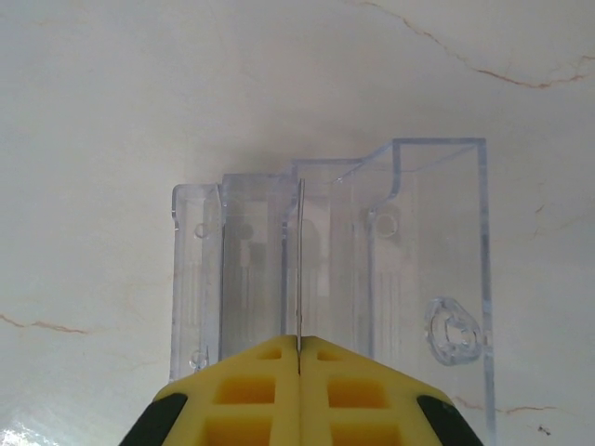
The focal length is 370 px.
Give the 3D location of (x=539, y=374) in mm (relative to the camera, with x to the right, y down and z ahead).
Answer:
(124, 77, 183)

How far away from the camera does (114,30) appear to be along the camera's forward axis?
189 millimetres

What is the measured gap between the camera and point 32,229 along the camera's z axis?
0.586ft

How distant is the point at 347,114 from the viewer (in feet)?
0.625

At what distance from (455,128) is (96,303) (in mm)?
203

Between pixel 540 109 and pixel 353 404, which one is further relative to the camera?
pixel 540 109

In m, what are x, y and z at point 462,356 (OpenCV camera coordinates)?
(0.084, 0.067, 0.182)

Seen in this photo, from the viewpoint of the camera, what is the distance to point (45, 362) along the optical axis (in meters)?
0.174

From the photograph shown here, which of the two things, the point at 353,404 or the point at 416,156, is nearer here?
the point at 353,404

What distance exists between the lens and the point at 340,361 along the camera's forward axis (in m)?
0.076

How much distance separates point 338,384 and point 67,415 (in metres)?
0.166

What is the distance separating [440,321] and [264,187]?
11.2cm

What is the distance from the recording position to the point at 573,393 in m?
0.183

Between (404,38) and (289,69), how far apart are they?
65 mm

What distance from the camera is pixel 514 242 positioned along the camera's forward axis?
18.9cm

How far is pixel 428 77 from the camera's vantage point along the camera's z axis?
19.4cm

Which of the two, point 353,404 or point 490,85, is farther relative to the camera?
point 490,85

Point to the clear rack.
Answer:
(437, 233)
